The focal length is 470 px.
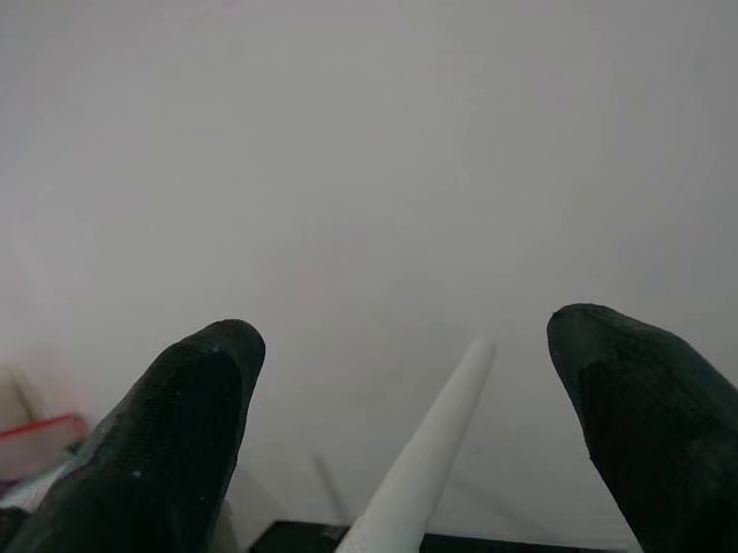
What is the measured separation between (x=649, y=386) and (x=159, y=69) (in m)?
0.891

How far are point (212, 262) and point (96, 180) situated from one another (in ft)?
0.921

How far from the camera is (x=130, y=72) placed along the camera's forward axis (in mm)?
790

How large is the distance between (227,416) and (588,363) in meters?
0.062

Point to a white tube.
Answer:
(421, 472)

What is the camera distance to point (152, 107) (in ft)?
2.590

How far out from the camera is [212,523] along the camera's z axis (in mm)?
70

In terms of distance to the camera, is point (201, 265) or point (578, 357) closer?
point (578, 357)

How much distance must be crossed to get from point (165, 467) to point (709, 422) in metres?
0.072

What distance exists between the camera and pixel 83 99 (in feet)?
2.704

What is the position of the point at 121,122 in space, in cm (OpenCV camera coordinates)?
(-43.6, -26.4, 80.8)

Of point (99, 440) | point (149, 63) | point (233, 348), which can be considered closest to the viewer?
point (99, 440)

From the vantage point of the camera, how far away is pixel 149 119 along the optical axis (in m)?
0.793

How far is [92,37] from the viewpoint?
2.617 feet

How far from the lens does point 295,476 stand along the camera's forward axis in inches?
33.84

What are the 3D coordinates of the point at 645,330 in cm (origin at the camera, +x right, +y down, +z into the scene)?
(4.4, 0.9, 7.5)

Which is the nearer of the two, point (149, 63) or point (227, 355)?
point (227, 355)

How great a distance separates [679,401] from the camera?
0.212 ft
